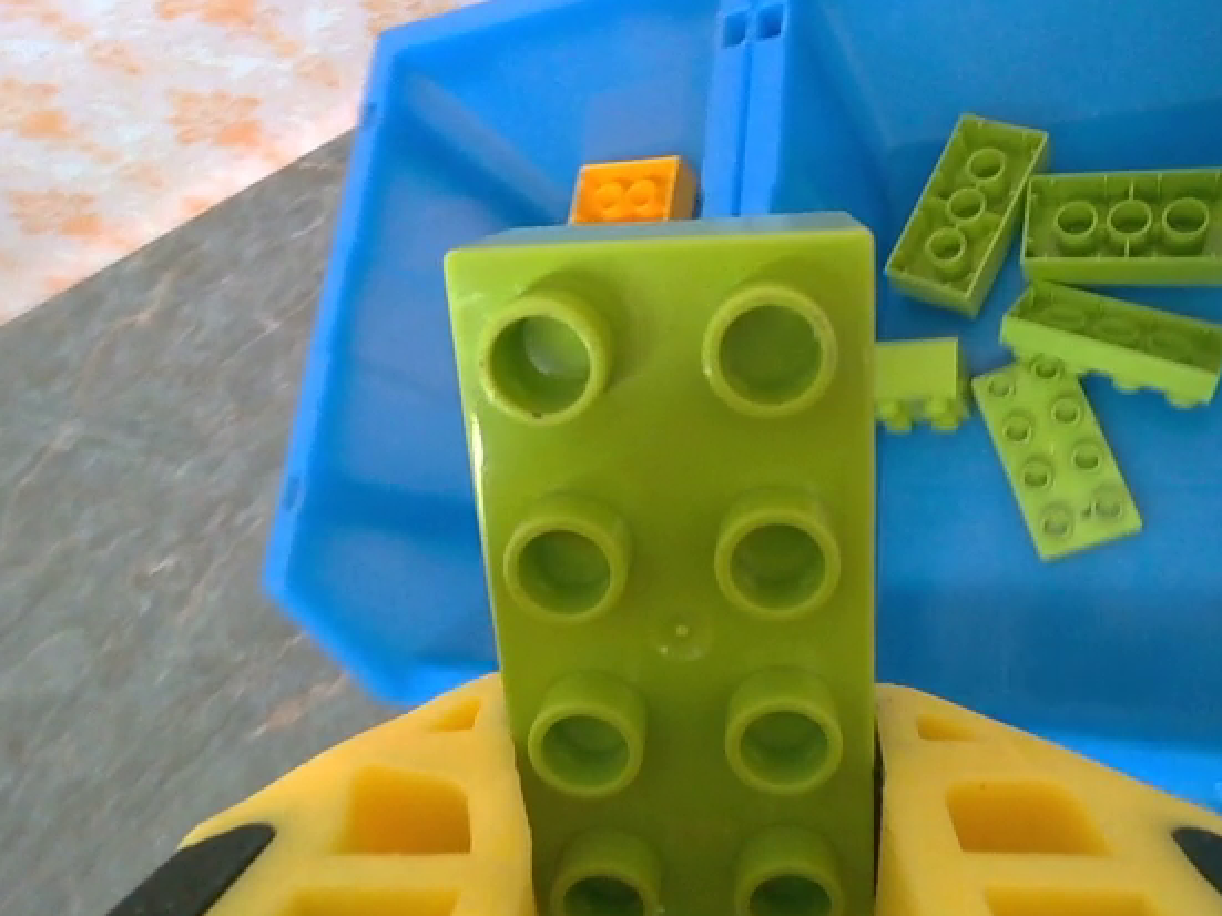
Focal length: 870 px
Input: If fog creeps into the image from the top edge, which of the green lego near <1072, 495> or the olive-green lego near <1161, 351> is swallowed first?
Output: The olive-green lego.
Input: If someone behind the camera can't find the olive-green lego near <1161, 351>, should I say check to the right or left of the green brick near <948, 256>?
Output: Right.
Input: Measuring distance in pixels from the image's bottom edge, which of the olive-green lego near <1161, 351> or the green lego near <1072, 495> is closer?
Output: The green lego.
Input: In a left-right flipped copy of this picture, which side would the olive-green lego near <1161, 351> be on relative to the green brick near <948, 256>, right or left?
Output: Left.
